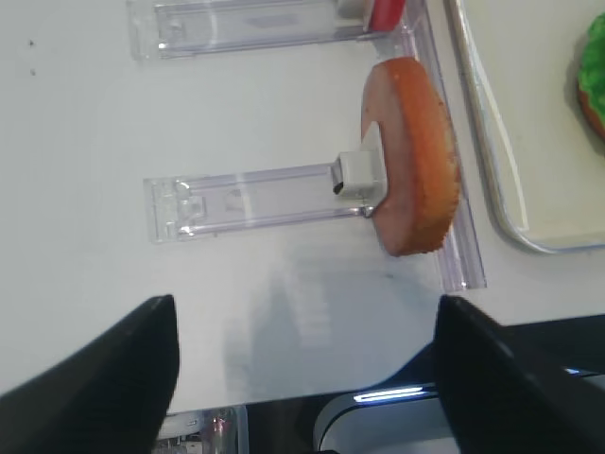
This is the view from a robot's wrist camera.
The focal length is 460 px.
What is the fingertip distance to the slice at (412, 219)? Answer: I'd put it at 8.7 centimetres.
